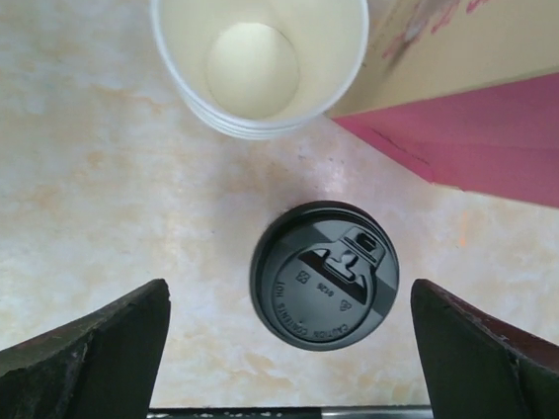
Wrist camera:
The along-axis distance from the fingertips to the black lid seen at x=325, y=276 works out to 0.055 m.
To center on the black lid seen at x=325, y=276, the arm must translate right.
